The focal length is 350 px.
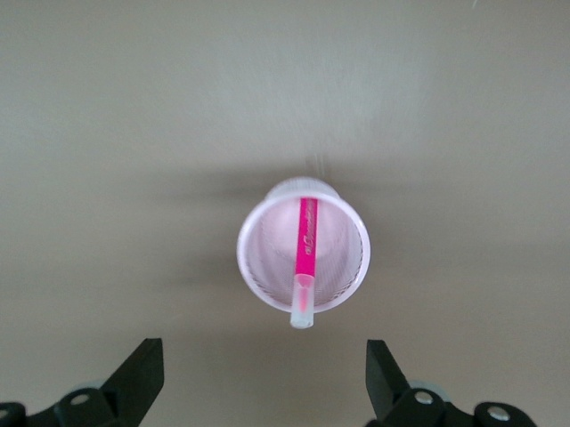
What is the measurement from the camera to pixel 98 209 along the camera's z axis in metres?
0.328

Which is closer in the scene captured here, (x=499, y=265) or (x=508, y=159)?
(x=508, y=159)

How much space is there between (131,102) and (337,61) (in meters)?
0.185

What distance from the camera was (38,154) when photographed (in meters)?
0.316

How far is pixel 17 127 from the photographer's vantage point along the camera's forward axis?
0.311 meters

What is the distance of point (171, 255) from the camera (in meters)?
0.337

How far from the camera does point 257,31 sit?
0.954ft

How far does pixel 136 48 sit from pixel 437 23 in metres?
0.257

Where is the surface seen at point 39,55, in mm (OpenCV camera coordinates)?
(-215, -140, 297)

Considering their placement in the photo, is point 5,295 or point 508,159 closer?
point 508,159

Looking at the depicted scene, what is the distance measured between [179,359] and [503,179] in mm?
368

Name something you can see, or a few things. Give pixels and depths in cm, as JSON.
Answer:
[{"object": "pink marker", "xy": [305, 241], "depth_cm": 26.6}, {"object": "pink cup", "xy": [347, 258], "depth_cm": 28.0}]

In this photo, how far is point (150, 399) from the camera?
13.8 centimetres

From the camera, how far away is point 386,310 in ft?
1.140

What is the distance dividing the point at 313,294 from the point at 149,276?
17.5cm

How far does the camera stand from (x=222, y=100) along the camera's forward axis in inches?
11.96

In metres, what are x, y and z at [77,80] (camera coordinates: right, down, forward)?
(-0.186, -0.121, 0.301)

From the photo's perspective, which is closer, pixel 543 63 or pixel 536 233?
pixel 543 63
